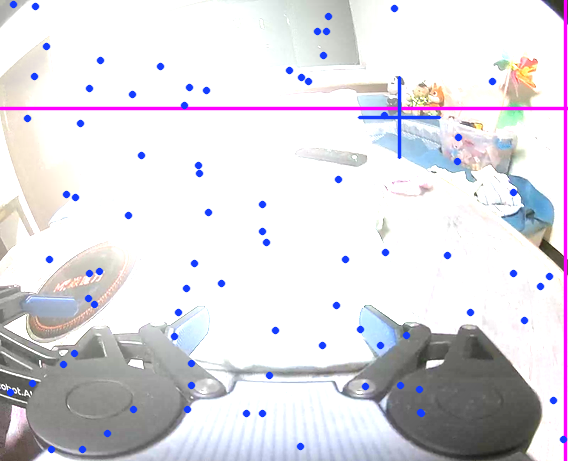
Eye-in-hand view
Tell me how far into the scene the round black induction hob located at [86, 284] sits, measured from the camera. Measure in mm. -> 289 mm
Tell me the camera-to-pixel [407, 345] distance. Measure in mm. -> 70 mm
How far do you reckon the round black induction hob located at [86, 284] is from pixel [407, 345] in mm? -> 389 mm
